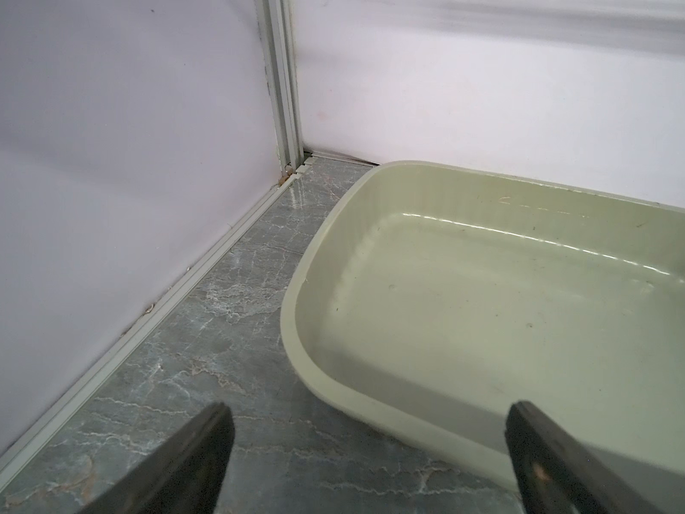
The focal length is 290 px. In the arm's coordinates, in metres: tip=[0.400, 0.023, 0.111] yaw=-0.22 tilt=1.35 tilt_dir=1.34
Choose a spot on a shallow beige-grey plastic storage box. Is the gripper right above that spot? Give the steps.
Shallow beige-grey plastic storage box: pixel (476, 291)
Going straight down, the gripper lands at: (357, 501)
Offset right in the picture ~ 0.109 m
Offset up in the picture ~ 0.145 m
Picture right, in the arm's axes = (cos(yaw), sin(yaw)) = (cos(-0.22), sin(-0.22)) = (0.976, -0.218)
Picture up, in the arm's axes = (-sin(yaw), cos(yaw)) = (0.218, 0.976)
Move = offset right * picture right + offset up * picture up = 0.109 * (0.976, -0.218) + 0.145 * (0.218, 0.976) = (0.138, 0.118) m
Goal = tip + move = (0.400, 0.023) + (0.138, 0.118) = (0.538, 0.141) m
Distance to move = sqrt(0.138**2 + 0.118**2) = 0.182 m
Lined up (within 0.02 m)? 0.182 >= 0.02, so no
